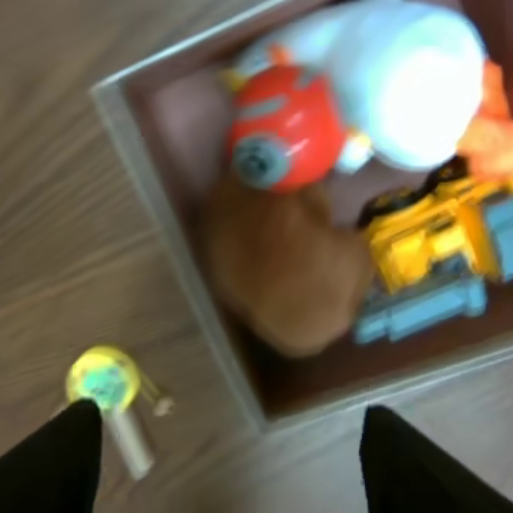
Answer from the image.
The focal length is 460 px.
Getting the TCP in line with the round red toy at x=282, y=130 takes 2.1 cm to the right and 3.3 cm up.
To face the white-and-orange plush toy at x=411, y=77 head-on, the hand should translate 7.8 cm to the right and 5.4 cm up.
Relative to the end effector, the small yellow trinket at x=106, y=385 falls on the left.
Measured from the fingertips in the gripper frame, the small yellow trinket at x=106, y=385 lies 9.4 cm to the left, 16.0 cm down and 19.1 cm forward.
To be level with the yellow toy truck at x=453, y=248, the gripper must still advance 14.2 cm.
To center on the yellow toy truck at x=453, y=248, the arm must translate right.
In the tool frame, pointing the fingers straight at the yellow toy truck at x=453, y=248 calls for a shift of 11.2 cm to the right and 2.7 cm down.
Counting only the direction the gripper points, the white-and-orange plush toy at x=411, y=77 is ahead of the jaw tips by 14.7 cm.
